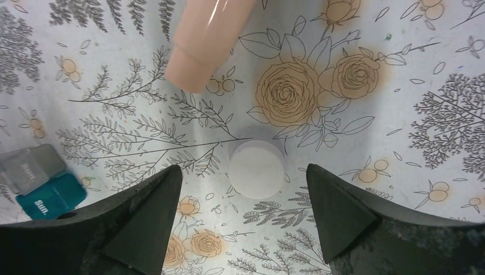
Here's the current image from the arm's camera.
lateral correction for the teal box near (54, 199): Left
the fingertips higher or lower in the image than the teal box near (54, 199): Higher
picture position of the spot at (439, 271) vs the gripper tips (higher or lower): Lower
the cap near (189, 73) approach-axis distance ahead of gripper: 0.03 meters
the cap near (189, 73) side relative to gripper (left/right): Left
